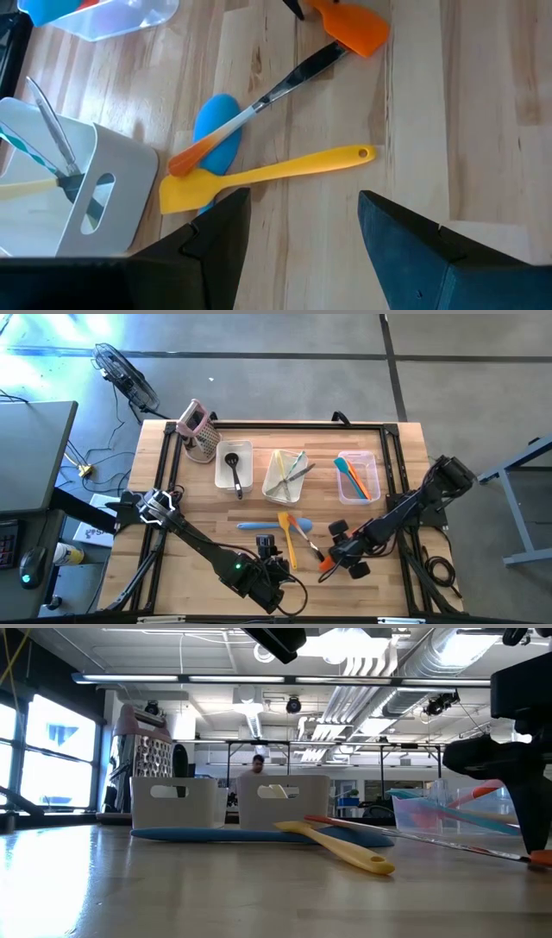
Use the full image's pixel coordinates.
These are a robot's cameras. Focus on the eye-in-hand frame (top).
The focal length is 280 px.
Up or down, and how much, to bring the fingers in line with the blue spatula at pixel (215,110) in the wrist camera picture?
To bring the jaws onto the blue spatula at pixel (215,110) vertically in the wrist view, the gripper should travel 0.3 cm up.
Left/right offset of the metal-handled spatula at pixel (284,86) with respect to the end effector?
Lining my fingers up with the metal-handled spatula at pixel (284,86) takes a sideways move of 0.4 cm left.
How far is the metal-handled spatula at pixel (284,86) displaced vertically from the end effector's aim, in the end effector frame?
To bring the jaws onto the metal-handled spatula at pixel (284,86) vertically in the wrist view, the gripper should travel 2.9 cm up.
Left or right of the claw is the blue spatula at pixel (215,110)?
To grasp the blue spatula at pixel (215,110), the jaws have to slide left.
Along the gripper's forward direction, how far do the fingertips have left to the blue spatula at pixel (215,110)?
To be level with the blue spatula at pixel (215,110), the gripper must still advance 18.8 cm.
